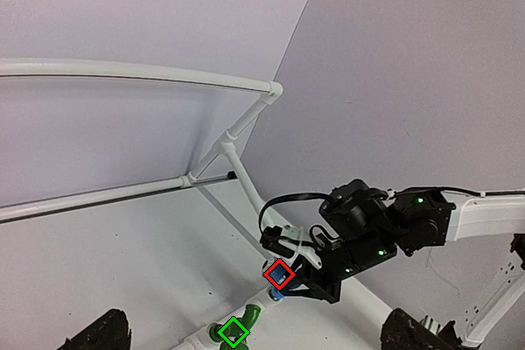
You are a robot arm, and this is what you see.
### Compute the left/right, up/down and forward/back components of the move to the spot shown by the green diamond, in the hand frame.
0.034 meters left, then 0.246 meters down, then 0.167 meters forward

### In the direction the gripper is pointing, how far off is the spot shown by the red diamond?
roughly 0.289 meters

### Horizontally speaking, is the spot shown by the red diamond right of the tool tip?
yes

